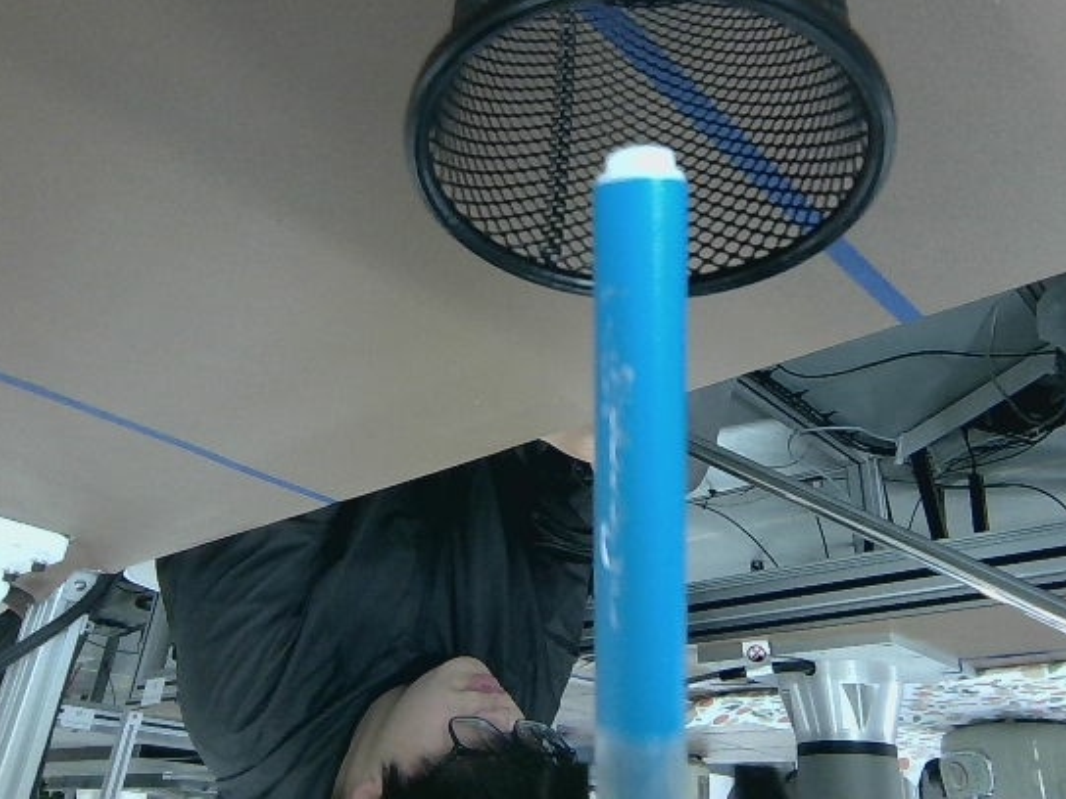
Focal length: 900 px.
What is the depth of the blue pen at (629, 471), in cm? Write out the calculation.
Real size ≈ 1.3 cm
Edges: (594, 471), (684, 471)
Size in the image = 684 − 594 = 90 px
Depth = focal length × real size ÷ size in the image = 900 × 1.3 ÷ 90 = 13.0 cm
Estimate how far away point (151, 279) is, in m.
0.391
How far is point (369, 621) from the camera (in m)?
0.878
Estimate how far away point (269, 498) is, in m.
0.637
